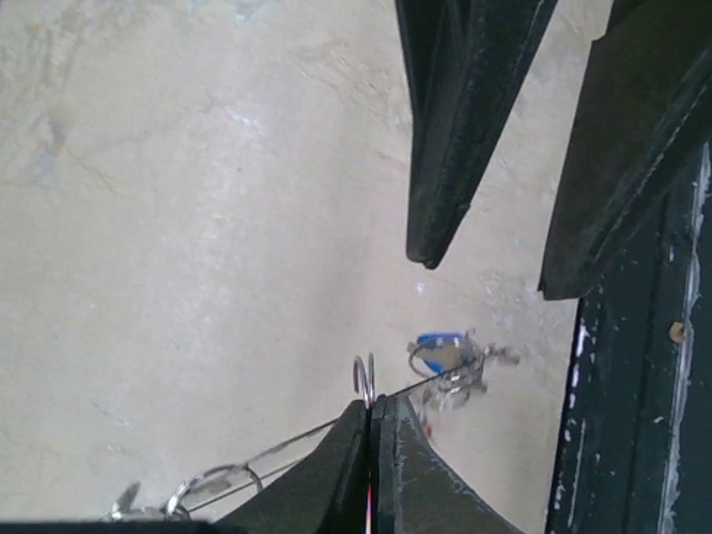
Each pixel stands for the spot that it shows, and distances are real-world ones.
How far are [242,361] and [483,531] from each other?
1.059 ft

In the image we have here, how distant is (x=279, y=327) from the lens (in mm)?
387

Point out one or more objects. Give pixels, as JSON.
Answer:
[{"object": "thin keyring", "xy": [276, 457]}]

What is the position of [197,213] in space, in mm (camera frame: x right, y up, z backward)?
(-99, 33, -410)

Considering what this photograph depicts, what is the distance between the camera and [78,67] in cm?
44.3

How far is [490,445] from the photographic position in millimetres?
358

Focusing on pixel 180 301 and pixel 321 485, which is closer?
pixel 321 485

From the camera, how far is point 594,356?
36.0 centimetres

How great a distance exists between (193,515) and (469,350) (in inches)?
7.44

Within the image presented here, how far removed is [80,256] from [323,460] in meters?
0.351

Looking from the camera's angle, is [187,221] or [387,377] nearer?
[387,377]

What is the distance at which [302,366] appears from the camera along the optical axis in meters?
0.380

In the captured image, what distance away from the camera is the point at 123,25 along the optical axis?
44.6 centimetres

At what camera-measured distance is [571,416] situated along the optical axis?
355mm

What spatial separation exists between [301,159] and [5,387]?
0.753 feet

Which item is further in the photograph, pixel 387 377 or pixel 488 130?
pixel 387 377

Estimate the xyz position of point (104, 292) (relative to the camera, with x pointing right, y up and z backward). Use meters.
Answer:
(-0.156, -0.016, -0.406)

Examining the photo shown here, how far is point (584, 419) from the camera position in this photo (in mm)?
353
